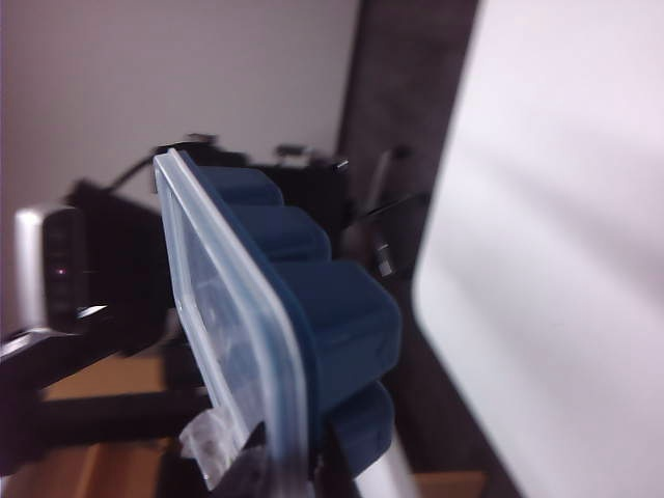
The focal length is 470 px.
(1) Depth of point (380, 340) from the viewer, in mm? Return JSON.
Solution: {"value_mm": 105}
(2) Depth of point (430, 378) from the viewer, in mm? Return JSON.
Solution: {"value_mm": 1897}
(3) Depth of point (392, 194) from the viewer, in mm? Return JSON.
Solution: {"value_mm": 2374}
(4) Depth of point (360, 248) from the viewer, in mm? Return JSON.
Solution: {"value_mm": 2769}
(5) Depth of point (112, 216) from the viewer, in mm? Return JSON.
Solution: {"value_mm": 355}
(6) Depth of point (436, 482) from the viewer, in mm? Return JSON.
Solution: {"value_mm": 1451}
